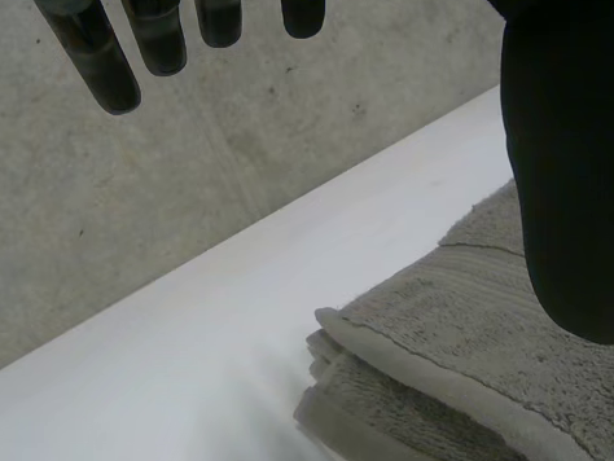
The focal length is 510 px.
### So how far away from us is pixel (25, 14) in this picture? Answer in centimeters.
58.8 centimeters

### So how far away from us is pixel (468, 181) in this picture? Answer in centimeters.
58.3 centimeters

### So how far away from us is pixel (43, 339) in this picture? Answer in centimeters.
64.0 centimeters

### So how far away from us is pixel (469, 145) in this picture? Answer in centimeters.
67.7 centimeters

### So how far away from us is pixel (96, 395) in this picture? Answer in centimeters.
48.6 centimeters

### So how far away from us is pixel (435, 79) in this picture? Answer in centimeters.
80.8 centimeters

